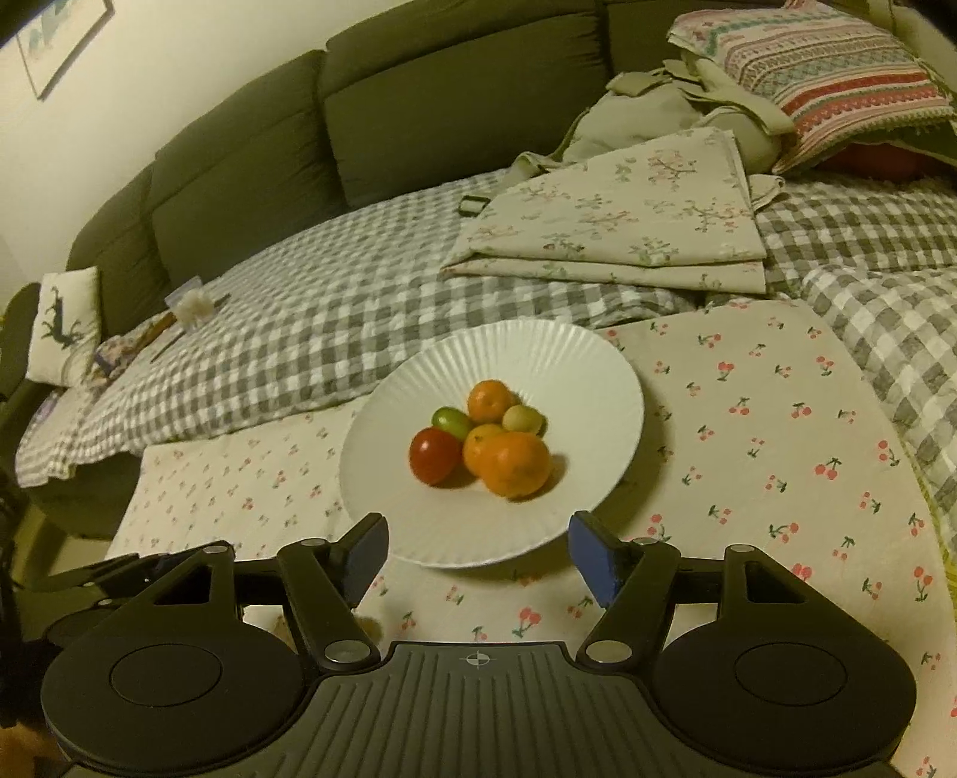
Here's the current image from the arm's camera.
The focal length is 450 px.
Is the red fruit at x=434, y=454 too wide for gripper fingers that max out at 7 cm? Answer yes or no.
no

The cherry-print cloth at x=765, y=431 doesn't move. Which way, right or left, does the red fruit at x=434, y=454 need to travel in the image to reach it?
right

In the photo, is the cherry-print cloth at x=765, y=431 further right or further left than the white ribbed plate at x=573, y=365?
right

